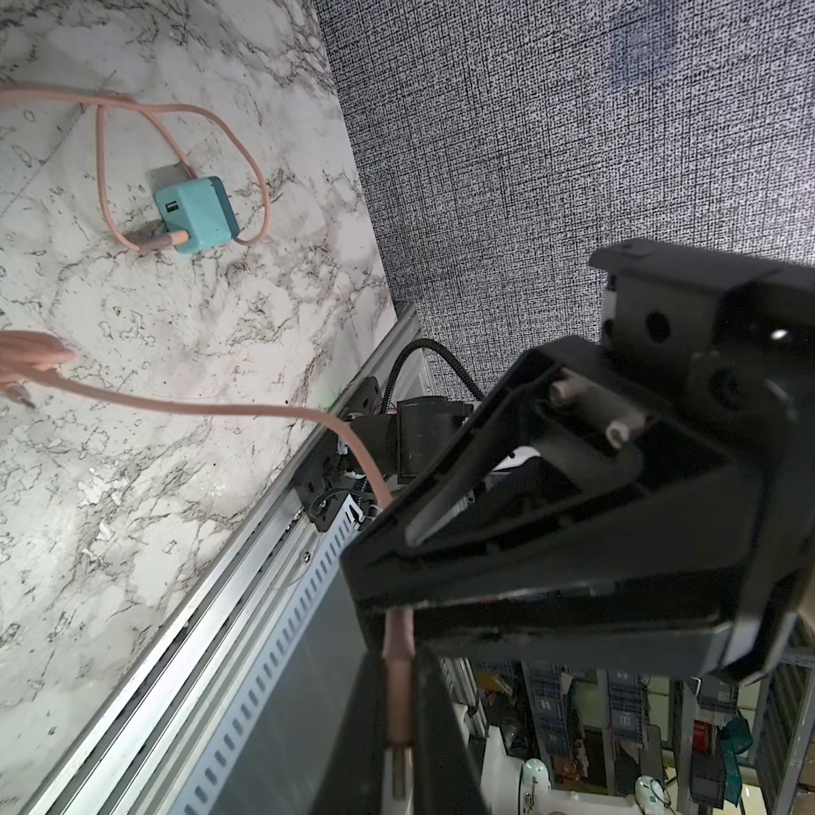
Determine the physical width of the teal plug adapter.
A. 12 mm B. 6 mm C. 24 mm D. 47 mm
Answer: D
